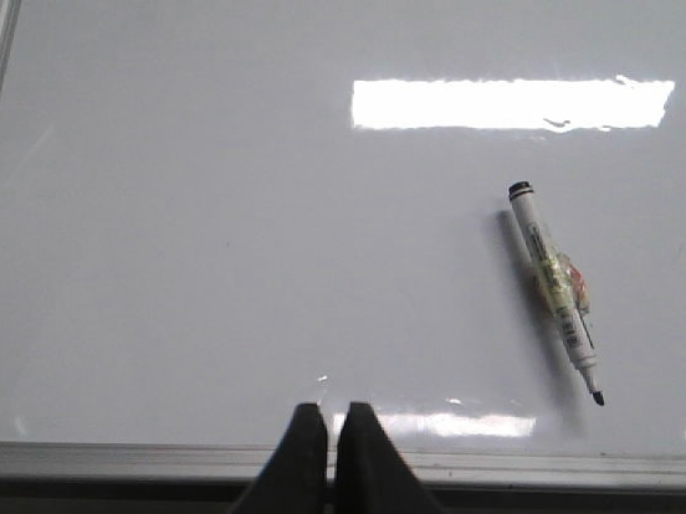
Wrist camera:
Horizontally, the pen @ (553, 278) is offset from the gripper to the right.
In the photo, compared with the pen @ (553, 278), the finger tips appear lower.
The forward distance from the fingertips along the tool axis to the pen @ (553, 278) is 24 cm.
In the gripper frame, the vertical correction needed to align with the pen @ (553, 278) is 6 cm down.
